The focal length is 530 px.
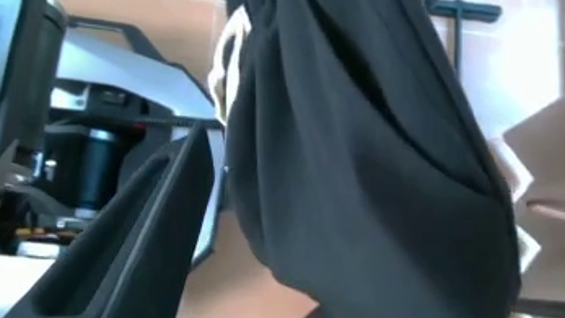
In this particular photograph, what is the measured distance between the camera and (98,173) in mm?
1087

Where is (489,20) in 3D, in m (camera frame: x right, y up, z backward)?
(0.564, 0.381, -1.388)

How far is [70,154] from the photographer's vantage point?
3.578ft

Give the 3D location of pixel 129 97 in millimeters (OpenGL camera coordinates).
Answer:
(-293, 120, -1093)

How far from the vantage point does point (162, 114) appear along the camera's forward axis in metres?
1.072

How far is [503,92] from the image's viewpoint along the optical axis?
1.354 metres

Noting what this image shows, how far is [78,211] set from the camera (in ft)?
3.543

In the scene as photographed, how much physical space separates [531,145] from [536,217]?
17.5 cm

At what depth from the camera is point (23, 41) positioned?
1.515 feet

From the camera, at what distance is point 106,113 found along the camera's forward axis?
1091mm

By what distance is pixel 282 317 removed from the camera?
1.248 metres

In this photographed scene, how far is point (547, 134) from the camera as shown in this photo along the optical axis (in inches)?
44.27

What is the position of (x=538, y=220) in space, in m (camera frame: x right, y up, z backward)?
(0.601, -0.146, -1.170)
